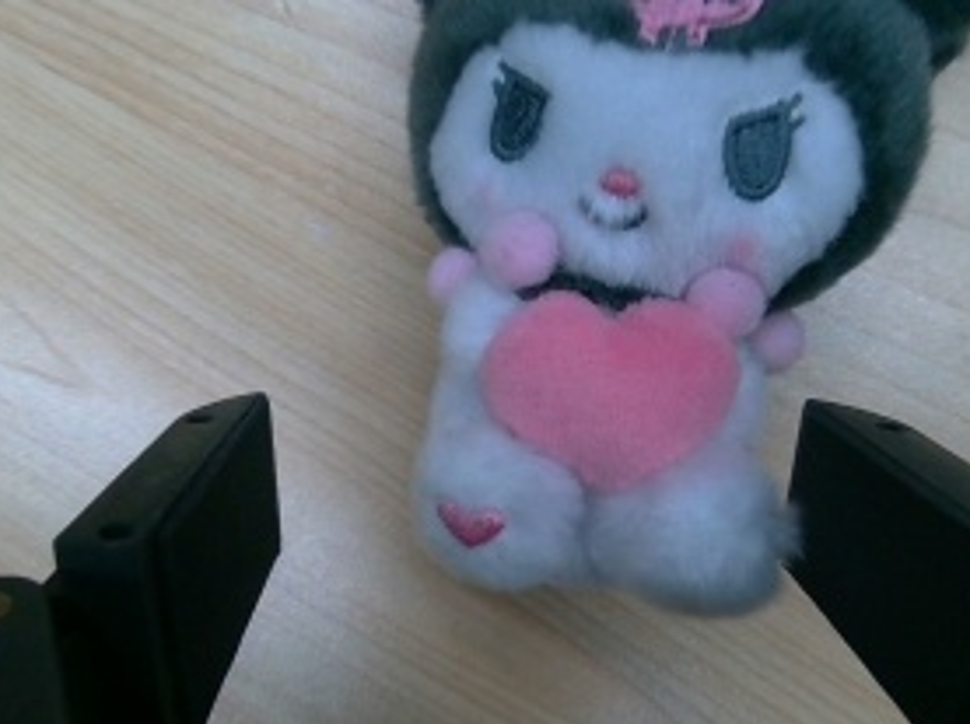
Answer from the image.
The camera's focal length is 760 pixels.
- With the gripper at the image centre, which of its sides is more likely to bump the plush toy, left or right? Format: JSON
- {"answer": "right"}
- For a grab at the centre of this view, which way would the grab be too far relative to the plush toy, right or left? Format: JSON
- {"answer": "left"}
